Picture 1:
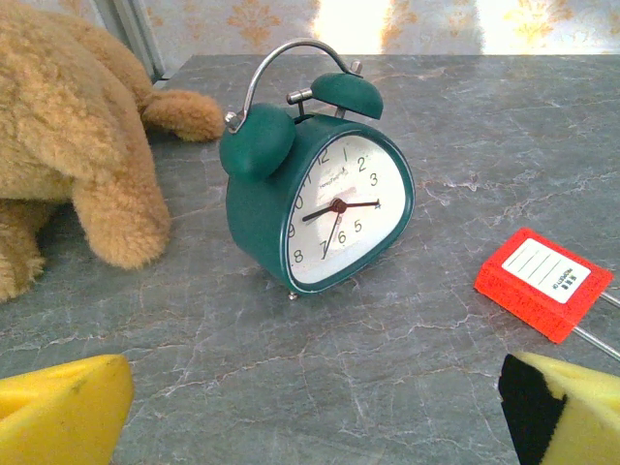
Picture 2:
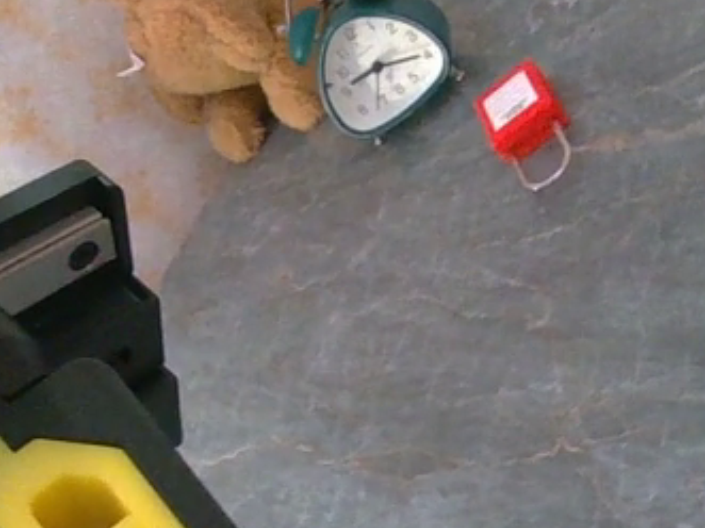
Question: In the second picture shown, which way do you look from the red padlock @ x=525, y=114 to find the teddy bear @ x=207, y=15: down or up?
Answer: up

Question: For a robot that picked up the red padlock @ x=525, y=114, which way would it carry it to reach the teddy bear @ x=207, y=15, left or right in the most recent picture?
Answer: left

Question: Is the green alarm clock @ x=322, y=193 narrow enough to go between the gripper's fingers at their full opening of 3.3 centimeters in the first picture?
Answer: no

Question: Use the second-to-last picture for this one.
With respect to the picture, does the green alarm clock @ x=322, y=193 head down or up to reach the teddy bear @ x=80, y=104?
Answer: up

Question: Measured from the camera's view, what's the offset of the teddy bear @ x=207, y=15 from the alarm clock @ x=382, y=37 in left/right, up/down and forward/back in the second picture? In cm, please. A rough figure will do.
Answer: left: 12 / up: 5 / forward: 8

